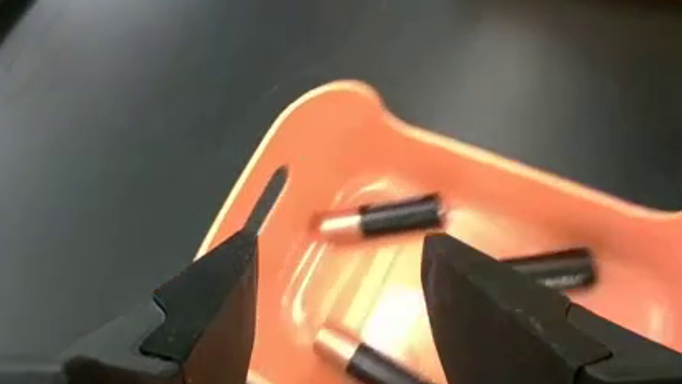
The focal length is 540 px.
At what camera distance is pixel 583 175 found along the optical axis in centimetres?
21.6

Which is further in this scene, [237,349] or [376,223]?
[376,223]

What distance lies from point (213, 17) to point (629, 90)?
0.211m

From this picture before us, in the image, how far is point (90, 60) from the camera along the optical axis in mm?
309

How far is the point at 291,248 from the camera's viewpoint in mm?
221

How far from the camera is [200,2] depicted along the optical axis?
0.305 metres

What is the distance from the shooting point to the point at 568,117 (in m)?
0.226

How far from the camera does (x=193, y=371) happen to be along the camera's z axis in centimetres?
6.2

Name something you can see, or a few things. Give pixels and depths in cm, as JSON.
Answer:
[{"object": "orange tray", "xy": [380, 163], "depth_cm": 22.2}]

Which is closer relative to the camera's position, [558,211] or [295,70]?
[558,211]

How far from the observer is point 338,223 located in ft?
0.716

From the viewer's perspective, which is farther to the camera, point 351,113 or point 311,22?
point 311,22

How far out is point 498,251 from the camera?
0.689ft

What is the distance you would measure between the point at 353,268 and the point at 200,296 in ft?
0.483

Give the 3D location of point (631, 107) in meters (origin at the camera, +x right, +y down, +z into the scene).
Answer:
(0.114, -0.034, 0.222)

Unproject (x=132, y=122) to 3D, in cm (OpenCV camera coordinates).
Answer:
(-11.5, -3.8, 28.4)

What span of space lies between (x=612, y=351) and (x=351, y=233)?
0.154 m

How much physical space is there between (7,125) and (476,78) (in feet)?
0.884
